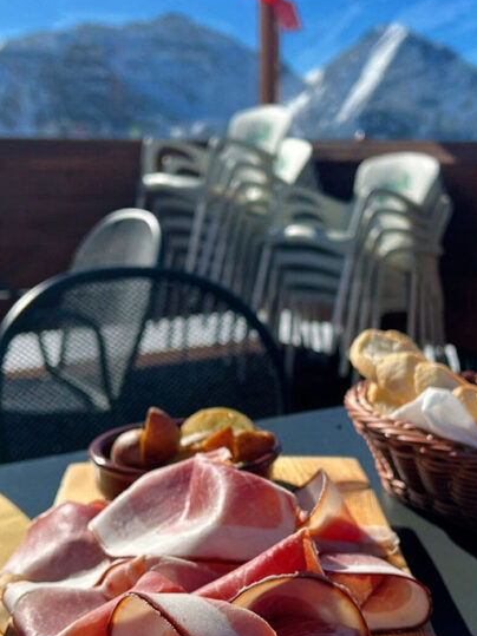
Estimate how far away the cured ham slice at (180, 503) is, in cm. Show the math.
Edge pixels: (94, 517), (297, 526)
Physical span ≈ 15.7 cm
Apparent span = √((297 - 94)² + (526 - 517)²) = 203 px
Focal length ≈ 880 px
Distance = focal length × physical span / apparent span = 880 × 15.7 / 203 = 68.1 cm
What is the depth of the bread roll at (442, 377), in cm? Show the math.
Edge pixels: (414, 387), (465, 381)
Physical span ≈ 5.3 cm
Apparent span = √((465 - 414)² + (387 - 381)²) = 51 px
Distance = focal length × physical span / apparent span = 880 × 5.3 / 51 = 91.5 cm
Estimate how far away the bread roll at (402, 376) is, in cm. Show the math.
Edge pixels: (399, 351), (399, 407)
Physical span ≈ 5.7 cm
Apparent span = 407 - 351 = 56 px
Distance = focal length × physical span / apparent span = 880 × 5.7 / 56 = 89.6 cm
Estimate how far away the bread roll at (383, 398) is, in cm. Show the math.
Edge pixels: (367, 384), (397, 408)
Physical span ≈ 4.0 cm
Apparent span = √((397 - 367)² + (408 - 384)²) = 38 px
Distance = focal length × physical span / apparent span = 880 × 4.0 / 38 = 92.6 cm
